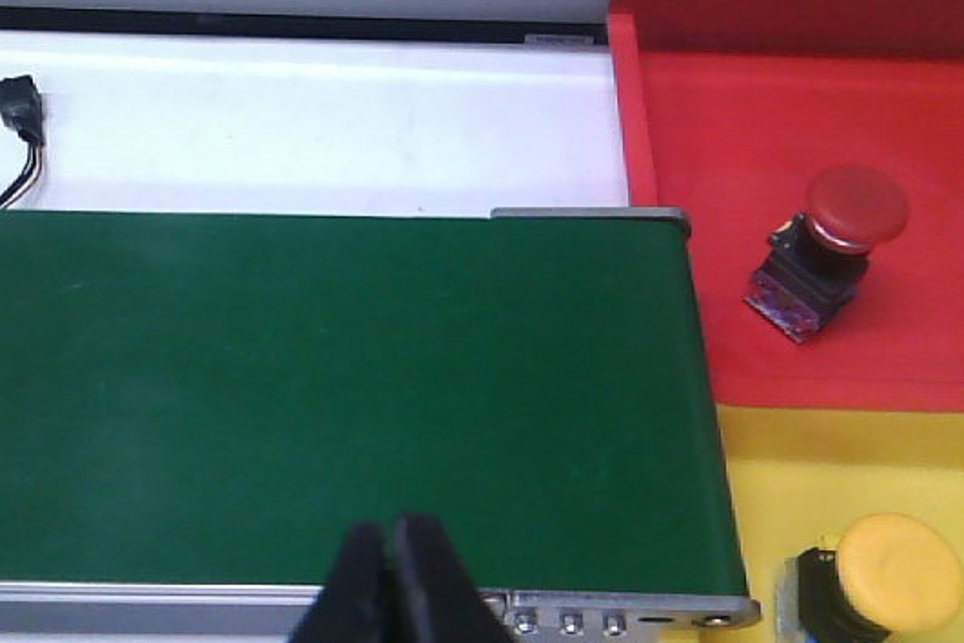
Is the yellow button @ (903, 576) down or up from the red button @ (857, 207) as it appears in the image?
(A) up
(B) down
Answer:
B
Which side of the gripper jaws is the yellow button @ (903, 576) on in the image, right or left?
(A) left
(B) right
Answer:
B
Should the red button @ (857, 207) go left or right if it is to be horizontally centred in this photo?
(A) right
(B) left
Answer:
B
